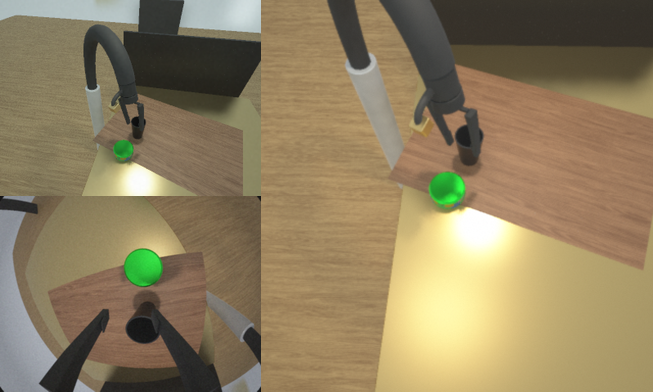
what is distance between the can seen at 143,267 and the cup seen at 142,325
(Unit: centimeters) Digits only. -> 13.4
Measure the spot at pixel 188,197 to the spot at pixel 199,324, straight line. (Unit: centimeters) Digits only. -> 127.9
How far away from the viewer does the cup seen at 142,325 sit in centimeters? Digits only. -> 22.9
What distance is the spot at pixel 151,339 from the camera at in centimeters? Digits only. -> 18.0
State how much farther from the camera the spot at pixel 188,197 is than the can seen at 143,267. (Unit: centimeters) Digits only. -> 38.6
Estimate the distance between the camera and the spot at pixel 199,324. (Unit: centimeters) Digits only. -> 23.5
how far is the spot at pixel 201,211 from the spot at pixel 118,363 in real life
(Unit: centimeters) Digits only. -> 147.9
